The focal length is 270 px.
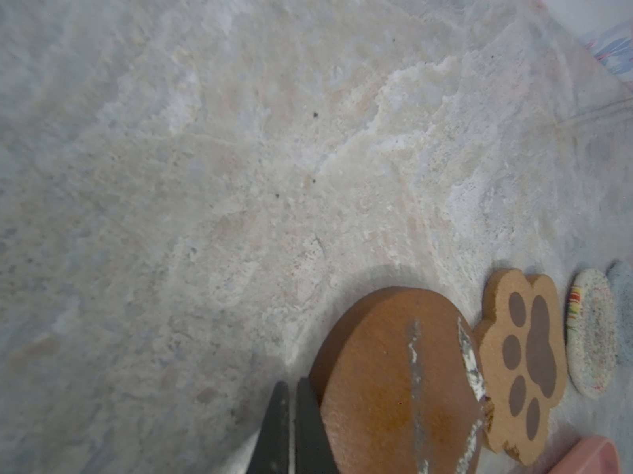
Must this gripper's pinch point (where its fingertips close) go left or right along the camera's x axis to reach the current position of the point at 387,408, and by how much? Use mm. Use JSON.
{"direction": "right", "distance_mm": 36}

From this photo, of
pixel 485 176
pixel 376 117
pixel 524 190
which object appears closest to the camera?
pixel 376 117

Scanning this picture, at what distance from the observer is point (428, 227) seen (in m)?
0.146

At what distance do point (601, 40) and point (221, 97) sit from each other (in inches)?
17.24

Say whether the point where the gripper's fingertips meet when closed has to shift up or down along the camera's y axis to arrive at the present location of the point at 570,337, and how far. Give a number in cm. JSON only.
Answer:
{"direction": "down", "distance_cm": 2.2}

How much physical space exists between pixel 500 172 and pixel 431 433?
0.157 meters

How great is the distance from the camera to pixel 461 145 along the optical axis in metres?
0.167

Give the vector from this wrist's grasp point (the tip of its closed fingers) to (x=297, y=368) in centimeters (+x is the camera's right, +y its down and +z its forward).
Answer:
(0.3, -0.7, 0.2)

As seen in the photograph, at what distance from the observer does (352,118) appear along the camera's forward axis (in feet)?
0.395

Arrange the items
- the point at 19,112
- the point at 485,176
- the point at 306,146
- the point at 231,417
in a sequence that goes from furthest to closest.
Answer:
the point at 485,176 > the point at 306,146 > the point at 231,417 > the point at 19,112

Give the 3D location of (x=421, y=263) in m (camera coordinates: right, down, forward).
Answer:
(0.052, 0.013, 0.141)

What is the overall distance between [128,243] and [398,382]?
105 millimetres

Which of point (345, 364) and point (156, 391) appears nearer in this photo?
point (156, 391)

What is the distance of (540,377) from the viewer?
0.191m

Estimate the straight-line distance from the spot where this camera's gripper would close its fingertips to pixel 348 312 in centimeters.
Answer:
3.6

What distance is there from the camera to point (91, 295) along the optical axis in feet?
0.212

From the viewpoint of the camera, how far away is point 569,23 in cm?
30.8

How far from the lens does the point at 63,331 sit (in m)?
0.061

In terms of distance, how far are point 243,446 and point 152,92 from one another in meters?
0.108

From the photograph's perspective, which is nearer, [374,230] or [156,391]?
[156,391]

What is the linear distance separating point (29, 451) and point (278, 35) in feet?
0.458

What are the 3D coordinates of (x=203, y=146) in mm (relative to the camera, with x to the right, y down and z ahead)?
(-37, -28, 84)

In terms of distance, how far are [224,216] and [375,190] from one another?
0.232 feet

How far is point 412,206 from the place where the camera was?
13.9 cm

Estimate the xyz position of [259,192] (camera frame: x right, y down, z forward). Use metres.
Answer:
(-0.021, -0.015, 0.094)

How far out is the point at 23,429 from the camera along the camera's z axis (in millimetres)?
55

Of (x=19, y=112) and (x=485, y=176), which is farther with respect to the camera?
(x=485, y=176)
